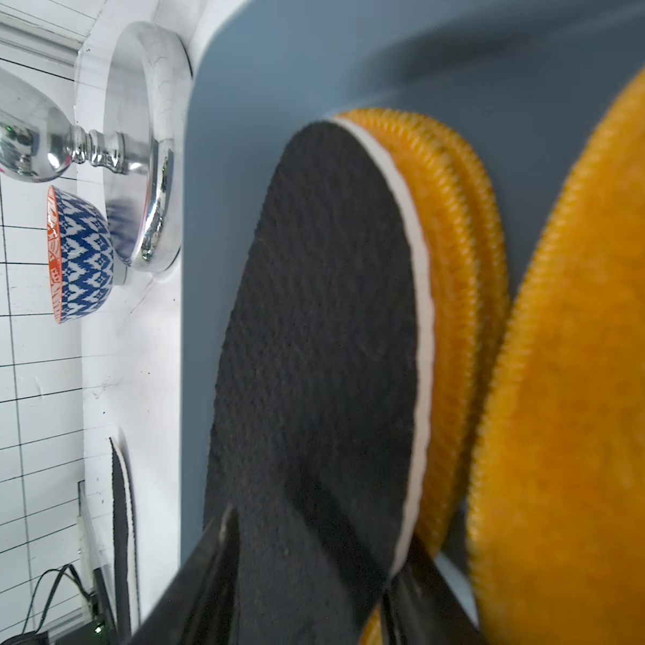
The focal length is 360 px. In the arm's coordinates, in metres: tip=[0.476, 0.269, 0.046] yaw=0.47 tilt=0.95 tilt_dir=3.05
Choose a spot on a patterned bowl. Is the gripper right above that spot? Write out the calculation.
Patterned bowl: at (80, 249)
Spot straight below the gripper: (310, 528)
Gap right in the image ≈ -0.287 m
Gap up in the image ≈ 0.102 m
Image right, in the arm's axes = (cos(yaw), sin(yaw)) = (cos(0.47), sin(0.47)) = (0.892, 0.453)
Image up, in the arm's axes = (-sin(yaw), cos(yaw)) = (-0.453, 0.892)
Move = gap right * image right + gap up * image up = -0.287 * (0.892, 0.453) + 0.102 * (-0.453, 0.892) = (-0.302, -0.039) m
Target = tip + move = (0.476, 0.269) + (-0.302, -0.039) = (0.174, 0.230) m
Length of the move = sqrt((-0.302)^2 + (-0.039)^2) = 0.305 m
Lined up (within 0.02 m)? 0.305 >= 0.02, so no
